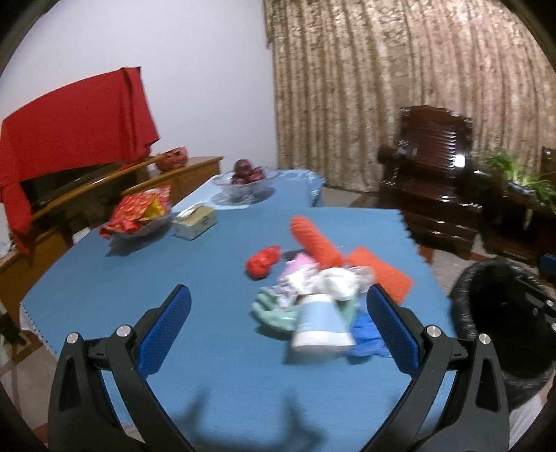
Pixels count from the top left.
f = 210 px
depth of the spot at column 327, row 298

Its depth is about 27.8 centimetres.

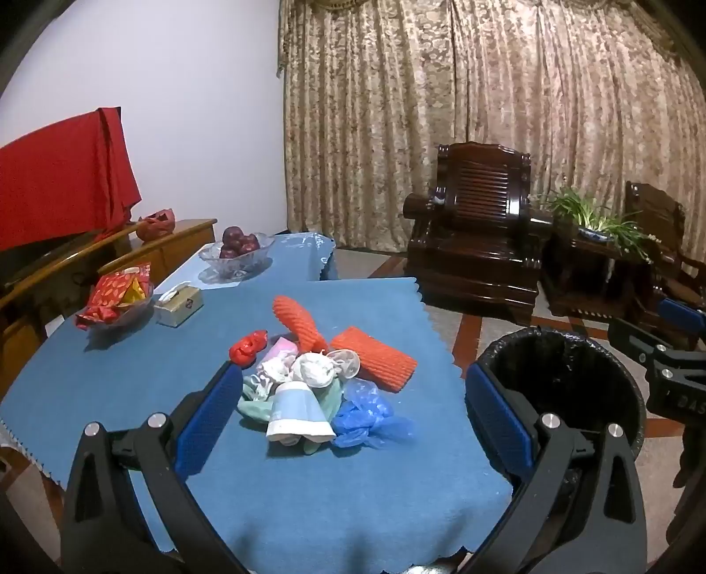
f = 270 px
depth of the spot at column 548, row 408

Its depth is about 43.7 centimetres.

